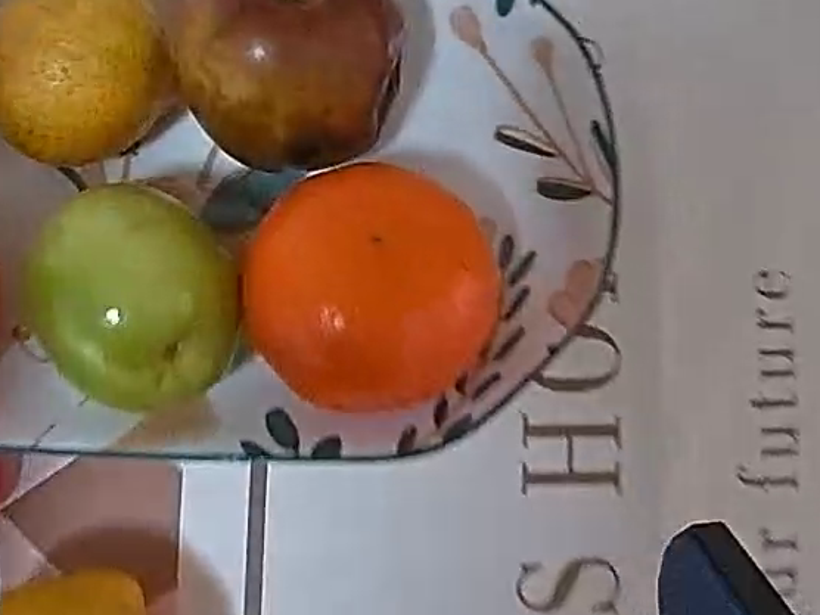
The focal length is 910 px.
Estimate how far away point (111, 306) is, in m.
0.212
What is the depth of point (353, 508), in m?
0.250
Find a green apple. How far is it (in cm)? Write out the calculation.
Location: (129, 295)
Edges: (62, 208), (204, 391)
Size in the image = sqrt((204 - 62)^2 + (391 - 208)^2) = 232 px
Physical size: about 5.8 cm
Depth = focal length * physical size / size in the image = 910 * 5.8 / 232 = 22.8 cm
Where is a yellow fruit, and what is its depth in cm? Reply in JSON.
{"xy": [80, 68], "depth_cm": 23.1}
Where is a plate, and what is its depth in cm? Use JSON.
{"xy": [506, 115], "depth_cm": 26.0}
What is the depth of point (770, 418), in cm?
24.1
